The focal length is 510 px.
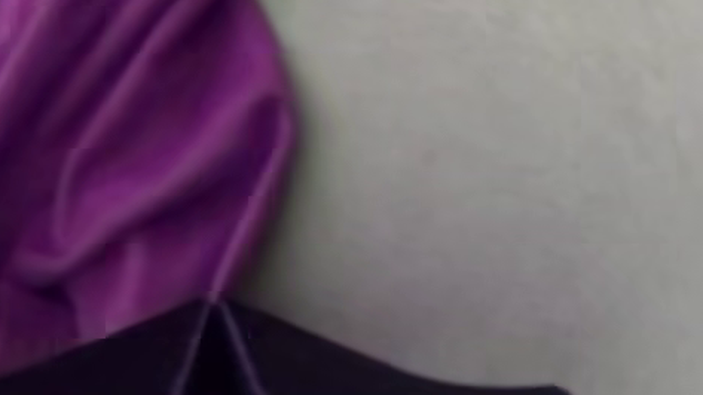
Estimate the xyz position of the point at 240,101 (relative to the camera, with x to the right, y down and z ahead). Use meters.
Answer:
(-0.028, -0.024, 0.126)

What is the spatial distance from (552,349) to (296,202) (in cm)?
7.5

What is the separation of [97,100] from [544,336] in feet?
0.439

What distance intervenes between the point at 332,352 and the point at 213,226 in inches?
2.44

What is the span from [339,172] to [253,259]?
0.099 ft

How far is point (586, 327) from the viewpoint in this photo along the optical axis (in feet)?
0.382

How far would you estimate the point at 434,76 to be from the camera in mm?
129

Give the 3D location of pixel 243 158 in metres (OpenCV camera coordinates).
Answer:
(-0.027, -0.010, 0.126)

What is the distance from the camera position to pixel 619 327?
11.5cm

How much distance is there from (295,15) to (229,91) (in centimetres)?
2.9

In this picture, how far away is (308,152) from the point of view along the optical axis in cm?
12.9

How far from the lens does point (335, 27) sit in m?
0.134

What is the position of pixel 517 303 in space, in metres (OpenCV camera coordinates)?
(0.041, 0.025, 0.119)

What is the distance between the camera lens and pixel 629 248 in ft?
0.388

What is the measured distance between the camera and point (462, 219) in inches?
4.86

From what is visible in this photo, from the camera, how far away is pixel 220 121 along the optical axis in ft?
0.412

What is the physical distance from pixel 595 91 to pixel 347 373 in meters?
0.103

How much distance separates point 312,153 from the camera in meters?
0.129
